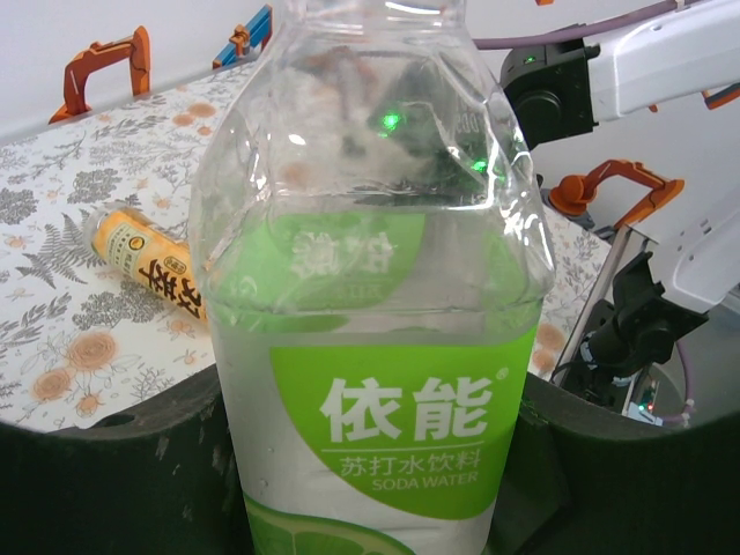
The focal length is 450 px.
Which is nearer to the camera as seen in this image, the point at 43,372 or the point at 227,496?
the point at 227,496

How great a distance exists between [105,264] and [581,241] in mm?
659

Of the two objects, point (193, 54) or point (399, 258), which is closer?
point (399, 258)

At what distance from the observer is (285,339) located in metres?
0.07

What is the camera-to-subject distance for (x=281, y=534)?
0.09m

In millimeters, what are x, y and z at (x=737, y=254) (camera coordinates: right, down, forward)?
(321, -20, 387)

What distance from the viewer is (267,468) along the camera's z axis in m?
0.08

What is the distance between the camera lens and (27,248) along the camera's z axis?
48.0 centimetres

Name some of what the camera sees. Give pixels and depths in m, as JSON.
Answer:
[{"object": "label", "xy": [382, 429], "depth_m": 0.078}]

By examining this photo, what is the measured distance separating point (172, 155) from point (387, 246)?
0.64m

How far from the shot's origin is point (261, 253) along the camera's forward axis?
7.1 centimetres

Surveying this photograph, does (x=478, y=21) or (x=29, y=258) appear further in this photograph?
(x=478, y=21)

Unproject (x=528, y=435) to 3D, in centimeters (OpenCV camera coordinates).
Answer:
(2.8, 2.7, 7.8)

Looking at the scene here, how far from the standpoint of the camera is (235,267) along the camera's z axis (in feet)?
0.23

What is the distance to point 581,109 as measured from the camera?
1.047ft

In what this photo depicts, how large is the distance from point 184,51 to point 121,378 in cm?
59.1

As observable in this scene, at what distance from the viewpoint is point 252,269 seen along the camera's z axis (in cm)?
7.0

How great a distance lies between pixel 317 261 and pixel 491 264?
2.7 centimetres
